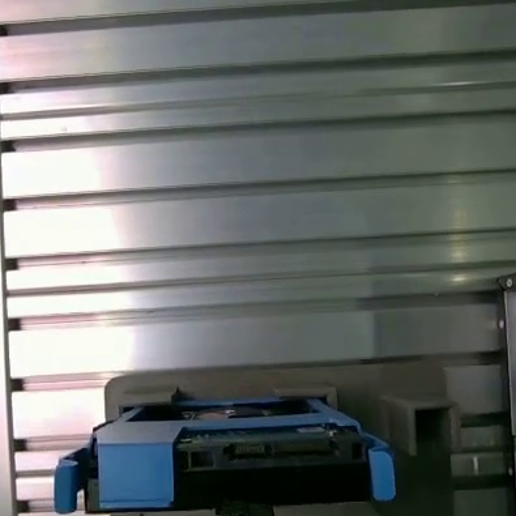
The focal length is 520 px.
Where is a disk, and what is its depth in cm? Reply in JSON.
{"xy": [226, 457], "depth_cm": 18.1}
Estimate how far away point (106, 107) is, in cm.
34.2
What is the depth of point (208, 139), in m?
0.340
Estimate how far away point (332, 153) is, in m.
0.338
